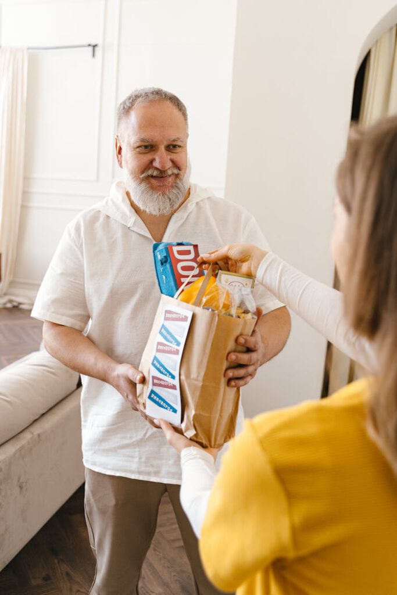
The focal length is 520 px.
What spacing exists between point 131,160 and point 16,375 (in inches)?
42.3

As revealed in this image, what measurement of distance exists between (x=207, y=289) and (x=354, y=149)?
53 centimetres

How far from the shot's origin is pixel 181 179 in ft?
4.66

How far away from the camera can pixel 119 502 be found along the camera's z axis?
1.37 meters

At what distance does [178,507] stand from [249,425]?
913mm

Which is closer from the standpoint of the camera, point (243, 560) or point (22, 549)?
point (243, 560)

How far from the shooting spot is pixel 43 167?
5.93 metres

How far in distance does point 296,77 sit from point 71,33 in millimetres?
3821

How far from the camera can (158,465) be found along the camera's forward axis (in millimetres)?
1334

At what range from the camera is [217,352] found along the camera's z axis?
3.33ft

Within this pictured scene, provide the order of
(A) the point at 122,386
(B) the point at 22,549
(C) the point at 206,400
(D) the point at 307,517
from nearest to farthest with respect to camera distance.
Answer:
(D) the point at 307,517 < (C) the point at 206,400 < (A) the point at 122,386 < (B) the point at 22,549

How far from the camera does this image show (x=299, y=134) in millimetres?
2715

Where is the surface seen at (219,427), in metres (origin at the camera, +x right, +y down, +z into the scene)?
(0.04, 0.26, 1.04)

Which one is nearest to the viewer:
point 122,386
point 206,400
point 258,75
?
point 206,400

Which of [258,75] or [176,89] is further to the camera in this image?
[176,89]

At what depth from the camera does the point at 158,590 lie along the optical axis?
2002 mm

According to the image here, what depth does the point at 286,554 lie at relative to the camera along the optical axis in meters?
0.58

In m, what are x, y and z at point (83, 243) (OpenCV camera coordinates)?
(-0.31, -0.14, 1.38)

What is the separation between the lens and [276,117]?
8.95ft

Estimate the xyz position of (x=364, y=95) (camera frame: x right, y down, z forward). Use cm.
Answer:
(92, -112, 286)

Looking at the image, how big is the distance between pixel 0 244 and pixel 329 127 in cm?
449

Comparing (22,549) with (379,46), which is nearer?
(22,549)

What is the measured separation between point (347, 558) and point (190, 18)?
5.36 metres
